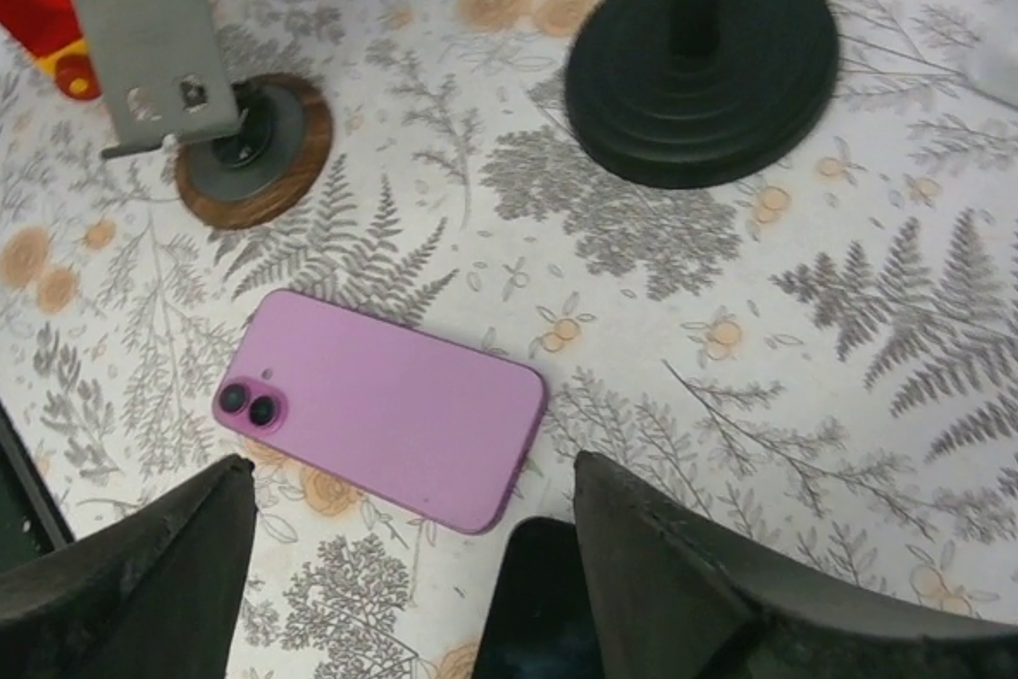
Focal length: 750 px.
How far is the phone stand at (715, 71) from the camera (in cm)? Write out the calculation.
Physical span ≈ 10.8 cm
Edges: (565, 71), (836, 71)
Apparent span = 836 − 565 = 271 px
Depth = focal length × physical span ÷ apparent span = 750 × 10.8 ÷ 271 = 29.9 cm
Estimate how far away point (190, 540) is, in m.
0.108
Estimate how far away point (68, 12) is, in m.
0.436
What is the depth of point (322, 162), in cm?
37.8
